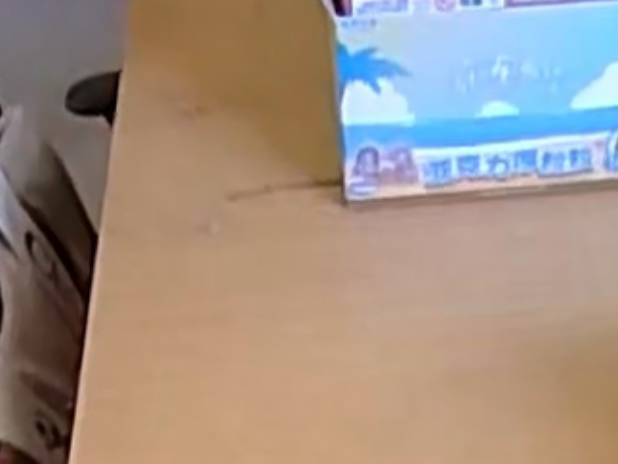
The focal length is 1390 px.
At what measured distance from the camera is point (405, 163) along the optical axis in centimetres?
57.9

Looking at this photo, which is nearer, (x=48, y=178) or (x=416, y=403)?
(x=416, y=403)

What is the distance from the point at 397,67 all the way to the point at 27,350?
0.676 ft

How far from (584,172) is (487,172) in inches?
1.63

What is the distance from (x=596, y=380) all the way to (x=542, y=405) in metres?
0.022

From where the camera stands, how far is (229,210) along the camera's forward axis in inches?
23.42

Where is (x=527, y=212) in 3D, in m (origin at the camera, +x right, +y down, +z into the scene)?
(0.091, -0.008, 0.580)

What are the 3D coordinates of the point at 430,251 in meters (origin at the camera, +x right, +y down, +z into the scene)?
(0.049, 0.008, 0.562)

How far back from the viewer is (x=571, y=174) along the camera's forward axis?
58.3 cm

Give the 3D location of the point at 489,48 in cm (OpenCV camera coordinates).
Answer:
(7.2, -7.3, 55.0)

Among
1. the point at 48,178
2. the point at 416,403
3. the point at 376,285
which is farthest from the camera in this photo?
the point at 48,178

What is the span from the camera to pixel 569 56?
1.809 feet

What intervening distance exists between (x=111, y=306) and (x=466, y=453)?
16.0 centimetres

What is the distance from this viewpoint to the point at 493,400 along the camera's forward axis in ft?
1.570

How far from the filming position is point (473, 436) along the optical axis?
0.465m

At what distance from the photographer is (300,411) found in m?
0.483

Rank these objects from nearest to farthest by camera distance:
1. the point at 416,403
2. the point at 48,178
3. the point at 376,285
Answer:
the point at 416,403
the point at 376,285
the point at 48,178

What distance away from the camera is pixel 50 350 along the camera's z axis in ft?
2.102

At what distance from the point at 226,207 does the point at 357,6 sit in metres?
0.110

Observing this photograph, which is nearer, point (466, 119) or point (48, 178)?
point (466, 119)

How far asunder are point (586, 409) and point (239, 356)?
12.8cm

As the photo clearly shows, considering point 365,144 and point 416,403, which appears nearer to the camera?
point 416,403

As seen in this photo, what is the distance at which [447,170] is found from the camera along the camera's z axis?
0.582 meters
